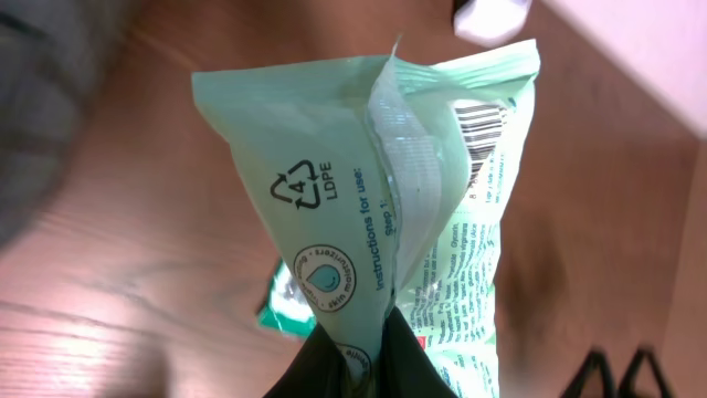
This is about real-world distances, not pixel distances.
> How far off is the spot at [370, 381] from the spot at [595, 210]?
approximately 77.6 cm
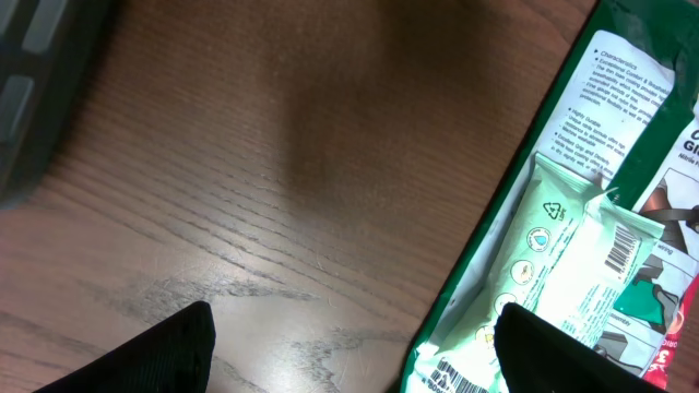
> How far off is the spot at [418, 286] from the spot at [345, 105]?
approximately 11.3 cm
